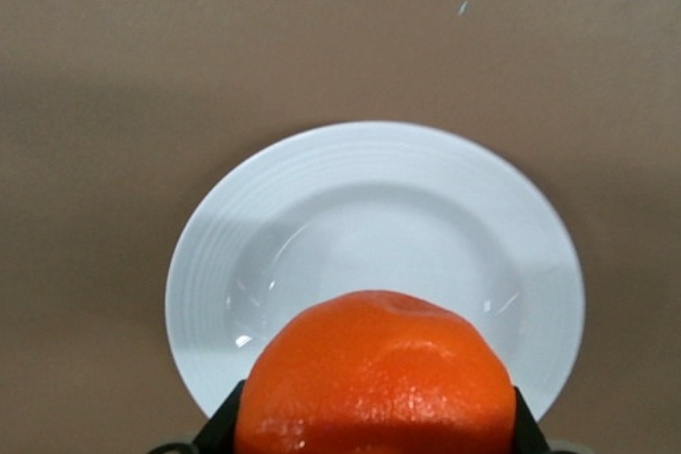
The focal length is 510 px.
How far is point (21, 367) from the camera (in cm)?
30.7
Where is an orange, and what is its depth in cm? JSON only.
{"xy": [374, 433], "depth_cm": 10.7}
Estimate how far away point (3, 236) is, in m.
0.280
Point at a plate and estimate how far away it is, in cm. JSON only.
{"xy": [353, 206], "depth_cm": 26.7}
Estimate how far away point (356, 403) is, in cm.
10.9
